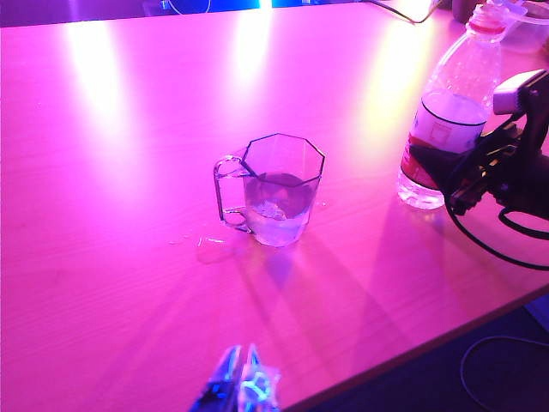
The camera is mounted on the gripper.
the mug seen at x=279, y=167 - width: 0.099m
